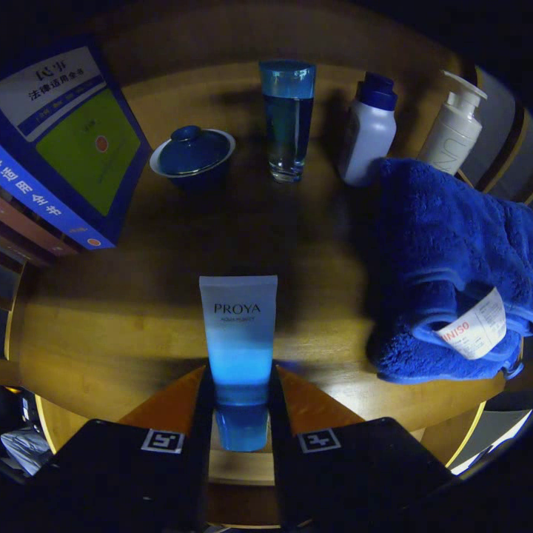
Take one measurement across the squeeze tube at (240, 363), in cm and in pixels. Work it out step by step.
Physical size ≈ 3.0 cm
Opposite edges: (209, 363), (272, 363)
Apparent size = 272 − 209 = 63 px
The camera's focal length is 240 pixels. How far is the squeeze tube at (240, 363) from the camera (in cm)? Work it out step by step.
Depth = focal length × physical size ÷ apparent size = 240 × 3.0 ÷ 63 = 11.4 cm
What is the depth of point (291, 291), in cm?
17.5
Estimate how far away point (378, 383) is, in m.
0.140
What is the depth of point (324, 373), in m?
0.150
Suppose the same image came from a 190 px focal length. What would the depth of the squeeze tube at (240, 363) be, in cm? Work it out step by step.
Depth = focal length × physical size ÷ apparent size = 190 × 3.0 ÷ 63 = 9.0 cm
